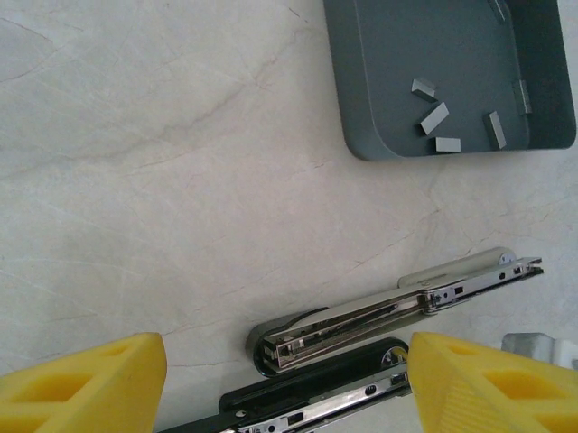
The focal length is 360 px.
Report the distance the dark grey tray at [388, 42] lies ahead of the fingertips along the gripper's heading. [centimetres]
26.3 cm
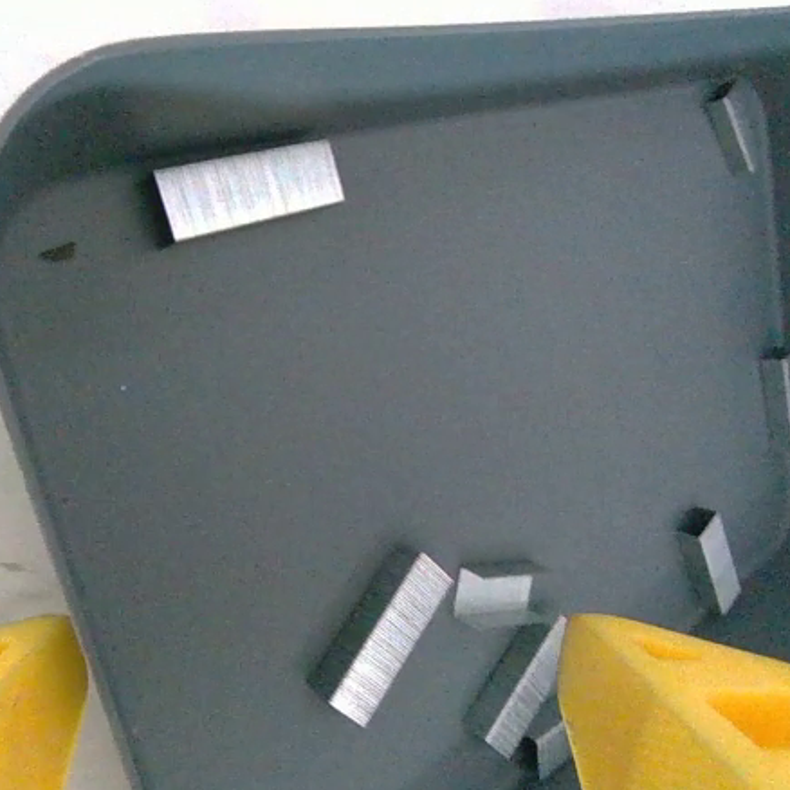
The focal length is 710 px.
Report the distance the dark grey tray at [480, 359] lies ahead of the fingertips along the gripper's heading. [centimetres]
8.4 cm
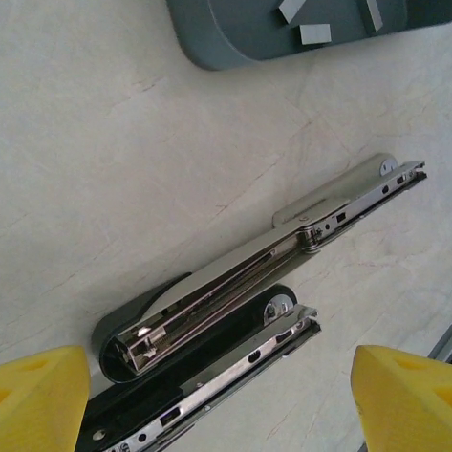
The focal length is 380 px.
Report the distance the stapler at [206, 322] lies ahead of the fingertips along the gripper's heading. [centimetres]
8.1 cm
